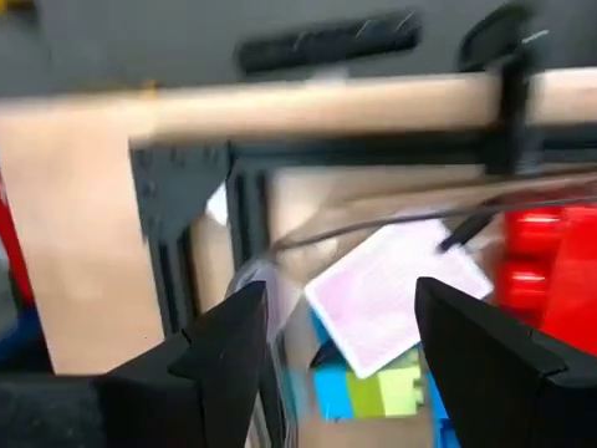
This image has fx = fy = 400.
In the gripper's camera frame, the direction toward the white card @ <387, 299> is down.
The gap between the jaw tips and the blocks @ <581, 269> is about 154 mm.
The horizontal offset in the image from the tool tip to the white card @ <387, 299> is 35 mm to the right.
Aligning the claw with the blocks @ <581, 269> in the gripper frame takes 125 mm to the right and 32 mm down.
